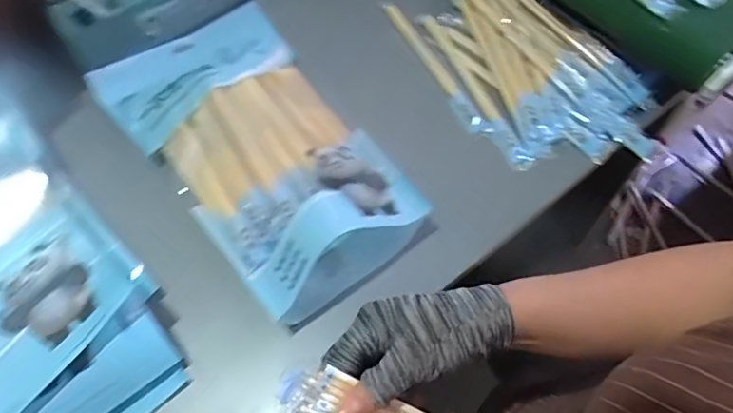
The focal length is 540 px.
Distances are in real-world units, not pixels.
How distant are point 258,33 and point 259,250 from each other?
262 mm

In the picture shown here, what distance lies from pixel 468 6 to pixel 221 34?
0.893 feet

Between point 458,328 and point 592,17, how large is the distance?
0.376 metres

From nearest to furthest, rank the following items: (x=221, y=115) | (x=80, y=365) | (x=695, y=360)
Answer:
(x=695, y=360), (x=80, y=365), (x=221, y=115)

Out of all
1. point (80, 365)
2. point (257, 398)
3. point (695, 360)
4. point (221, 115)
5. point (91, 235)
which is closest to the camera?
point (695, 360)

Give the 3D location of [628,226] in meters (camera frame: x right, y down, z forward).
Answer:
(0.536, 0.042, 1.071)

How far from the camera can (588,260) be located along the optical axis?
1022mm

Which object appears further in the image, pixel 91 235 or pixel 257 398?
pixel 257 398

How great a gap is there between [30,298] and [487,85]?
44.9cm

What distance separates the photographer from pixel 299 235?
1.392ft

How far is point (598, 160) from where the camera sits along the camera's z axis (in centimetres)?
51.0

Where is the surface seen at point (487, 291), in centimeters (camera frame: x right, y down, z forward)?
(8.2, 5.8, 35.9)

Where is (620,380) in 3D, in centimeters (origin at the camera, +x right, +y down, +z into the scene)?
(14.1, 9.6, 29.0)

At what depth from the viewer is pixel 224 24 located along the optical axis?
23.89 inches

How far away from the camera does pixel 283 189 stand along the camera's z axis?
18.31 inches

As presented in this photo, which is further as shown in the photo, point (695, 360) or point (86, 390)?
point (86, 390)

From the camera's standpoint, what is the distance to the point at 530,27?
0.566 meters

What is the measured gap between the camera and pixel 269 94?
0.537 meters

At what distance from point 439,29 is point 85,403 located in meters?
0.484

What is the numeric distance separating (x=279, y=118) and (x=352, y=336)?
0.242 meters

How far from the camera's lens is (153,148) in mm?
528

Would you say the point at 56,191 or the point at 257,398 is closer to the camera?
the point at 56,191

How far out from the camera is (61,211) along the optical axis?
480 millimetres
